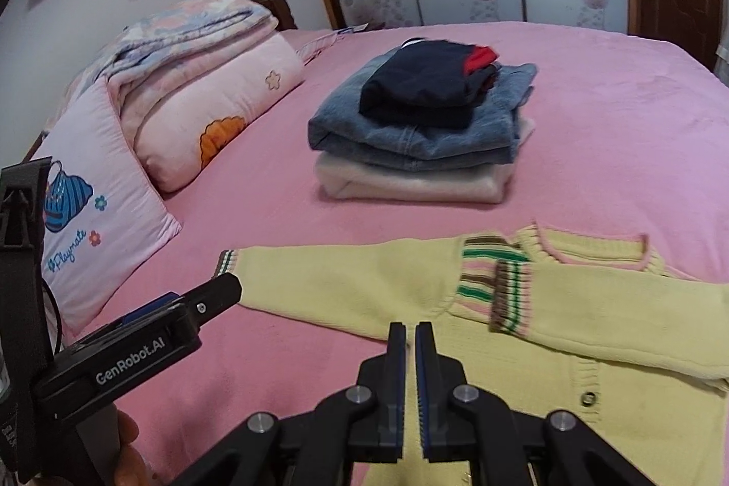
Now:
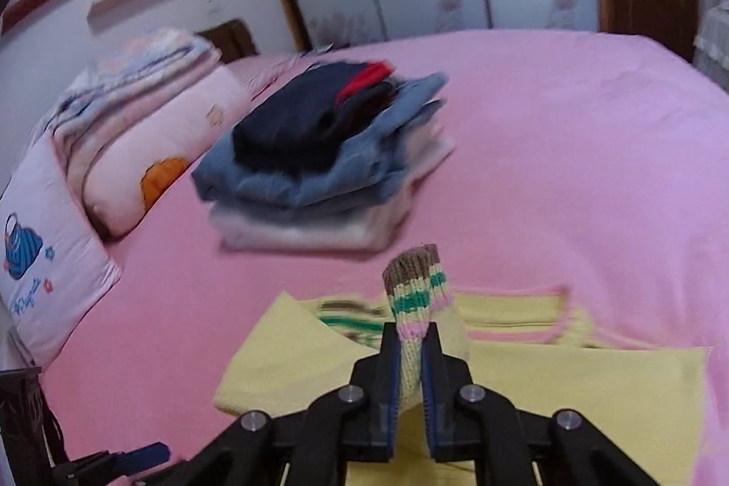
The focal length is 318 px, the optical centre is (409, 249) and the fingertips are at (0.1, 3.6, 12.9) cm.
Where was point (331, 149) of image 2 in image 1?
[467, 112]
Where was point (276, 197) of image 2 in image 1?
[409, 149]
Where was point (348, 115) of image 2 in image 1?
[478, 86]
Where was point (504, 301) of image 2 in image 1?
[606, 243]
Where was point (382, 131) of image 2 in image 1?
[511, 104]
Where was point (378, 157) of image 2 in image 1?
[511, 125]
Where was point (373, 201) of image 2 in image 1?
[503, 160]
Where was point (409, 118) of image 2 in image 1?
[521, 98]
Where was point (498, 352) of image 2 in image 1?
[605, 273]
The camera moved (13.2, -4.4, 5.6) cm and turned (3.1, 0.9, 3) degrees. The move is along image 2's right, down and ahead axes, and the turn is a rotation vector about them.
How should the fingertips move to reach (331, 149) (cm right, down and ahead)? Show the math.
In image 1: (467, 112)
Lens distortion: too large to triangulate
Depth ~ 29.9 cm
Right of the camera ~ -7.9 cm
Down from the camera ~ -10.0 cm
From the fingertips = (right, down, depth) - fingertips = (-7.9, -10.0, 29.9) - (0.1, 3.6, 12.9) = (-8.0, -13.6, 17.0) cm
Between the fingers? no
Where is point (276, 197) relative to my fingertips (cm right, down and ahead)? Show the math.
In image 1: (409, 149)
Lens distortion: too large to triangulate
Depth ~ 32.3 cm
Right of the camera ~ -14.5 cm
Down from the camera ~ -5.6 cm
From the fingertips = (right, down, depth) - fingertips = (-14.5, -5.6, 32.3) - (0.1, 3.6, 12.9) = (-14.6, -9.2, 19.4) cm
Between the fingers? no
